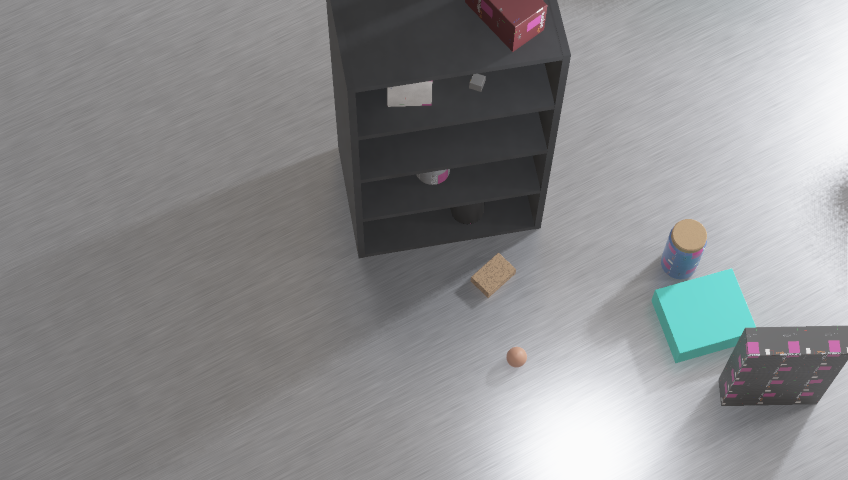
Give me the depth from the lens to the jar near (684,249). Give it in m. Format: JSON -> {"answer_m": 3.16}
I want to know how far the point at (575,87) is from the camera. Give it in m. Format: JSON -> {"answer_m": 3.46}
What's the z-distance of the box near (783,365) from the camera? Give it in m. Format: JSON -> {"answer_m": 2.98}
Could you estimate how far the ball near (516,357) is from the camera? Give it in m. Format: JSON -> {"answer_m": 3.18}
